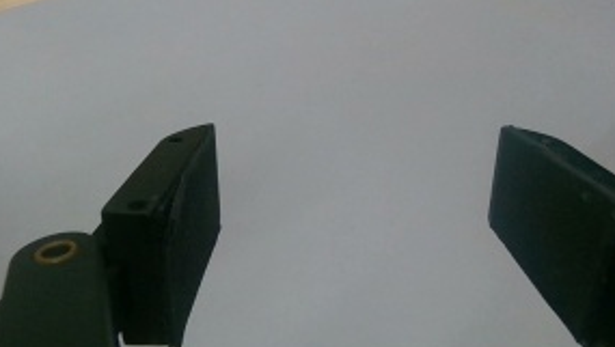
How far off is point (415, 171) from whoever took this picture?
~290 mm.

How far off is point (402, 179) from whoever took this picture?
~283 mm.

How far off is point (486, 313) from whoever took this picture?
~250 mm.

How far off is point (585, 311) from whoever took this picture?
~76 mm.

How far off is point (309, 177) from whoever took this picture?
~269 mm.

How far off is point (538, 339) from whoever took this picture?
~249 mm.

